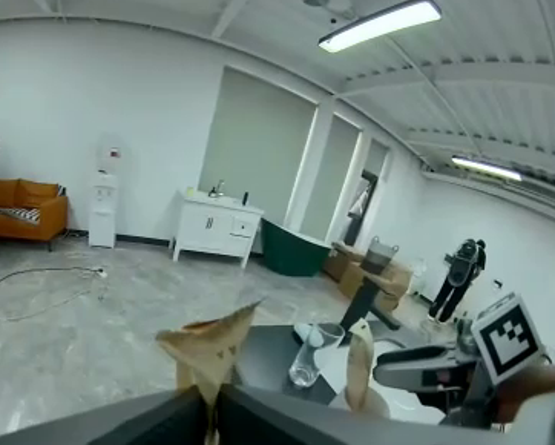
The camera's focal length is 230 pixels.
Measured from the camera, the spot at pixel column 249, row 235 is 2.93 m away.
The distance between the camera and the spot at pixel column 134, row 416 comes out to 0.05 m.
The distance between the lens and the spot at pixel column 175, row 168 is 2.71 m.
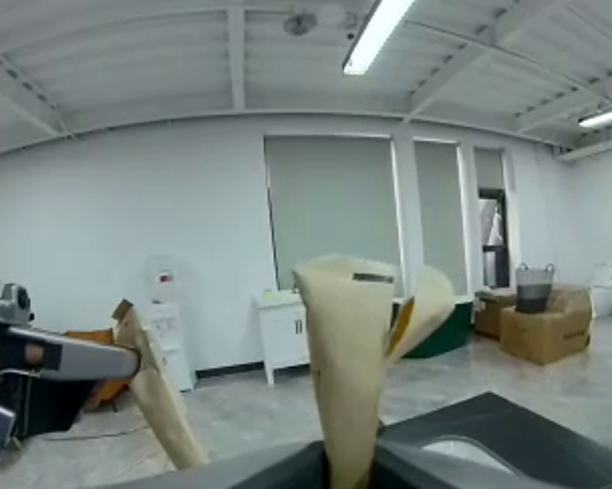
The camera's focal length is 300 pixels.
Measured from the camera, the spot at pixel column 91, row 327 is 2.77 m away.
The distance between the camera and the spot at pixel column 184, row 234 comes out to 3.04 m.
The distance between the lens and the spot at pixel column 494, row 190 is 3.82 m.
